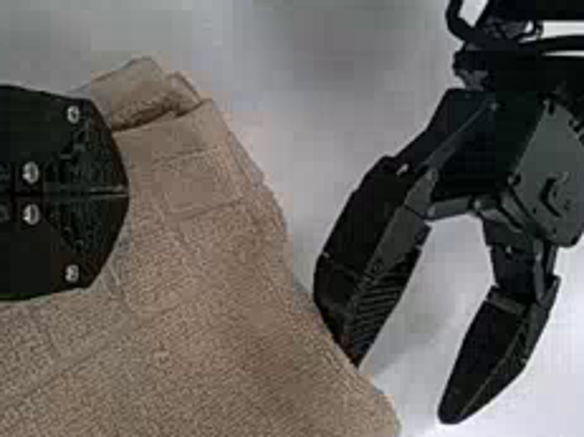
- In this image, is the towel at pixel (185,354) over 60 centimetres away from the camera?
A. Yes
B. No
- B. No
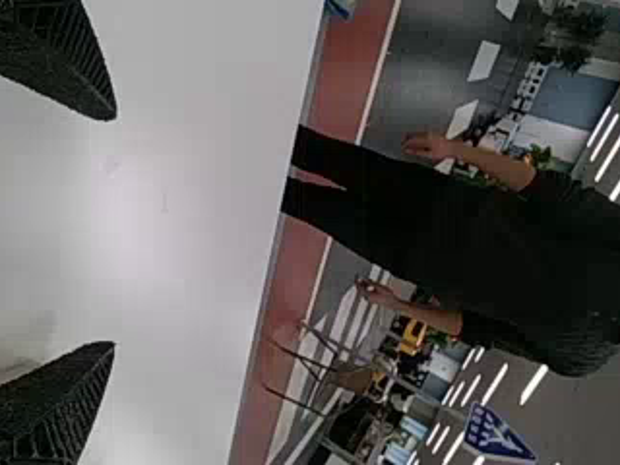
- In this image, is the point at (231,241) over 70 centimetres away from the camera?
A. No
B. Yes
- A. No
